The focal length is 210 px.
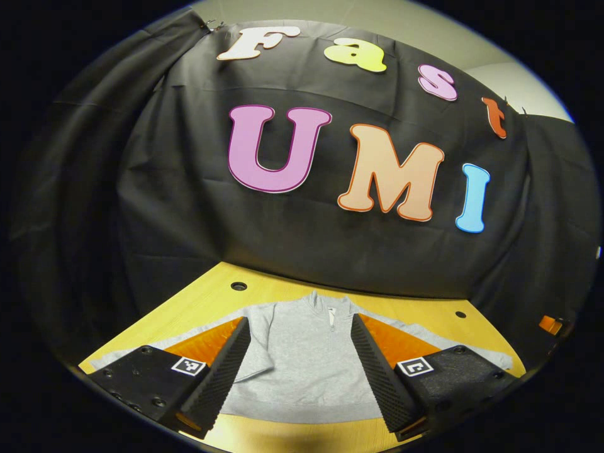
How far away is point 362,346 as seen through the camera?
10.9 centimetres

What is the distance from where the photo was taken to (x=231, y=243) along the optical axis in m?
0.69

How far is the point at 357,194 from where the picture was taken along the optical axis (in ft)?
1.91

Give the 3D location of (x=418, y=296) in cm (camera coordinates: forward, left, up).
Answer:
(64.2, -45.2, -30.3)

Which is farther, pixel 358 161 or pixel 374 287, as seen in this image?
pixel 374 287

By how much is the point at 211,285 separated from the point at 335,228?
0.44 metres

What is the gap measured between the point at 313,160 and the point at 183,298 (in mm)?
591

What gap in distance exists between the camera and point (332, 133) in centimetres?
54.0

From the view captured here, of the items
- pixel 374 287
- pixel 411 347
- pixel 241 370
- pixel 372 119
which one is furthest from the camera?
pixel 374 287

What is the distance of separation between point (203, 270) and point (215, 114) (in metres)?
0.66

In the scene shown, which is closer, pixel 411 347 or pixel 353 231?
pixel 411 347

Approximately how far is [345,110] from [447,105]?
44.3 cm

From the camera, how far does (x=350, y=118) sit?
1.714ft

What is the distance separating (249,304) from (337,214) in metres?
0.40

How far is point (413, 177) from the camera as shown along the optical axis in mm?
538

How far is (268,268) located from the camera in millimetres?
695

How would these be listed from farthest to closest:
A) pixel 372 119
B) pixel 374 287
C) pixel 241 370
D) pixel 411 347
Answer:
pixel 374 287 > pixel 372 119 > pixel 241 370 > pixel 411 347

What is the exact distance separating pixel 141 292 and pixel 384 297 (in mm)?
974

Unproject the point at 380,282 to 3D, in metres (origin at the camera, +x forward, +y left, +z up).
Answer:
(0.647, -0.279, -0.225)

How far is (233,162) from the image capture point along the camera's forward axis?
596 mm

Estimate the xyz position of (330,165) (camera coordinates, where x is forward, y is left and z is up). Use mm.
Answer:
(567, -84, 206)

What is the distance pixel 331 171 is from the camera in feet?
1.88

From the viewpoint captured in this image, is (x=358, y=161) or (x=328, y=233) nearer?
(x=358, y=161)
